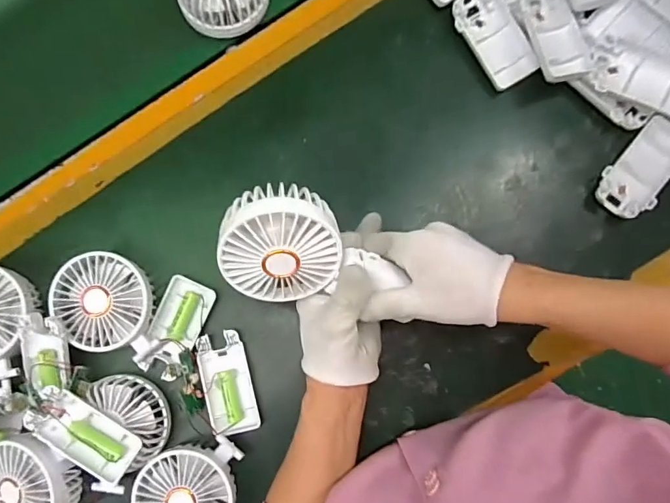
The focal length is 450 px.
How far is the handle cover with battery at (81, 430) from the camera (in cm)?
38.5
